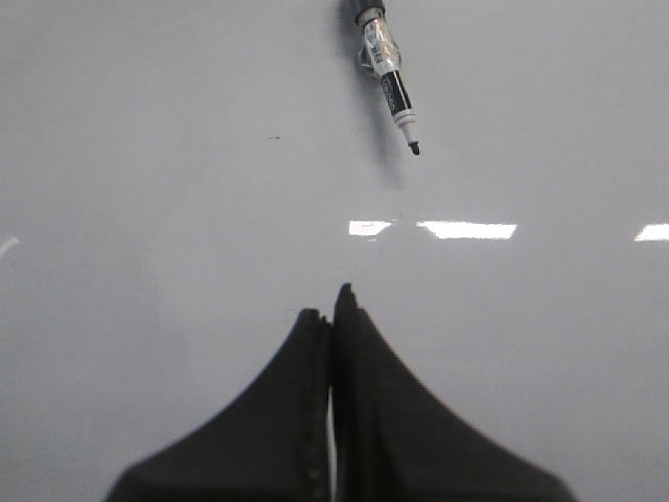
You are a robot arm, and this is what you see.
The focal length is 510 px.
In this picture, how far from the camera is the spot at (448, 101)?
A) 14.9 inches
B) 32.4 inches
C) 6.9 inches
A) 14.9 inches

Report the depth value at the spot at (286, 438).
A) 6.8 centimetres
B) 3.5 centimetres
A) 6.8 centimetres

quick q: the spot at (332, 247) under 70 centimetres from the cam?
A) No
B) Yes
B) Yes

